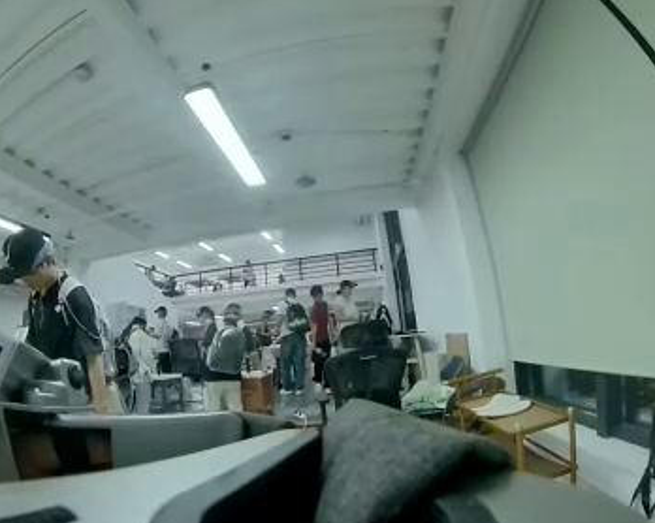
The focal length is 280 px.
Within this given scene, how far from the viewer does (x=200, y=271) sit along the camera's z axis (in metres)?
4.429

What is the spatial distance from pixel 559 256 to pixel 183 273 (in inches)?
191.80

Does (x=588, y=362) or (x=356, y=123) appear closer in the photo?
(x=588, y=362)

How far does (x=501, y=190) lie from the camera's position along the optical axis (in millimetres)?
1841

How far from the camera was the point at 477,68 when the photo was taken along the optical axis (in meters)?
1.537

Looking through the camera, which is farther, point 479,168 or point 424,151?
point 424,151

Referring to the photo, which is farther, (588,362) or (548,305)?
(548,305)

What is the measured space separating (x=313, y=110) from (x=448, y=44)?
111.8 centimetres

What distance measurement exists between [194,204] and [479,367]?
3.542m

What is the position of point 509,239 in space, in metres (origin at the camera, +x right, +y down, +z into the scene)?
(1.285, -0.174, 1.824)

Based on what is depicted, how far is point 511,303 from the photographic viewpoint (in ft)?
6.085

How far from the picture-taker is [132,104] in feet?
5.825

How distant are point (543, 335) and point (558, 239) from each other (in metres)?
0.611

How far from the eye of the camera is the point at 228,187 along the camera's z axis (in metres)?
3.126

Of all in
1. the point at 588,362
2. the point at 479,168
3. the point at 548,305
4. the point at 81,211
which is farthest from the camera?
the point at 81,211

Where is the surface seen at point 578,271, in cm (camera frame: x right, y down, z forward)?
(125.5, 2.4, 114.9)

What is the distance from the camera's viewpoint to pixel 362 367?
1601mm

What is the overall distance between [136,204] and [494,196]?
370.1 centimetres

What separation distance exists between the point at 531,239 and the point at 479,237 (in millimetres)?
616

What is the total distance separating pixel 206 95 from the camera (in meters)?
1.525

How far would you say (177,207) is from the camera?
11.003ft

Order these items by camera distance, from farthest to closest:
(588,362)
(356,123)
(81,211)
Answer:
1. (81,211)
2. (356,123)
3. (588,362)

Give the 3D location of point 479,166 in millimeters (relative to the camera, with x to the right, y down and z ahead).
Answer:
(1225, -793, 2126)
